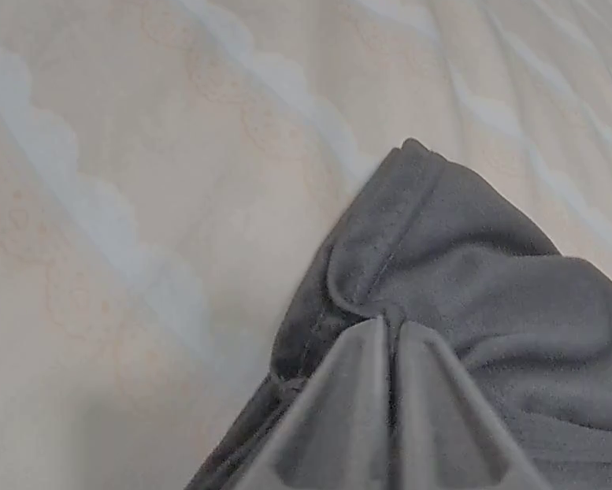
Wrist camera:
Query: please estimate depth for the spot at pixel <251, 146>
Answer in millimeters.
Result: Roughly 134 mm.
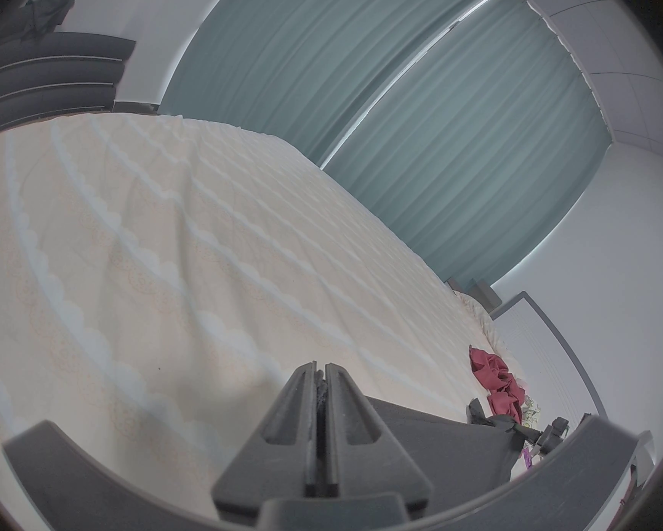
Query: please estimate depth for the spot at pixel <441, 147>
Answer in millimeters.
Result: Roughly 1118 mm.
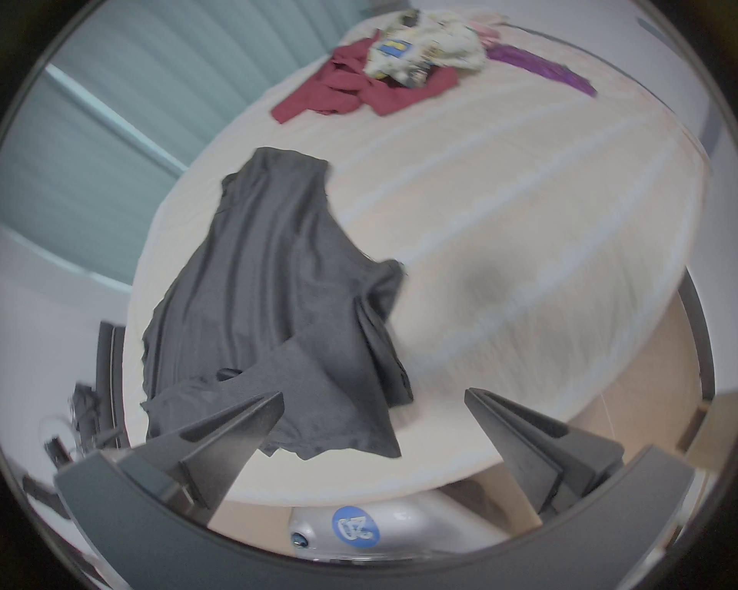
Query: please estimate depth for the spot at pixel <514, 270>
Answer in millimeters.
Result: Roughly 127 mm.
